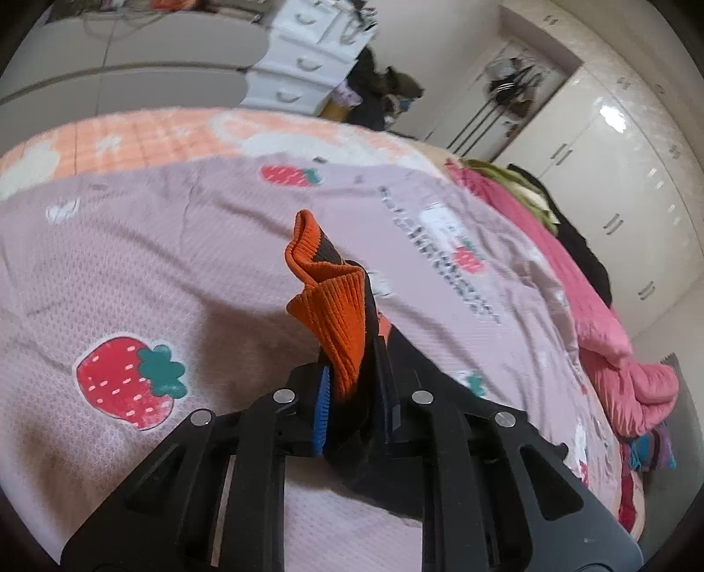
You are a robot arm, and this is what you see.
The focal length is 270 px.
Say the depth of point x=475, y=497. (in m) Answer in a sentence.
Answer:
The range from the camera to point x=475, y=497 is 0.039 m.
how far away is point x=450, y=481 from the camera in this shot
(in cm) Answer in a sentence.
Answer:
The estimated depth of point x=450, y=481 from the camera is 4.4 cm.
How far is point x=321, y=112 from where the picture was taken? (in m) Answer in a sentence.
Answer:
The distance between the lens and point x=321, y=112 is 1.275 m.
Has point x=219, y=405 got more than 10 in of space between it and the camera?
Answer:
no
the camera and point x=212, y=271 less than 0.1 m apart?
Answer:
no
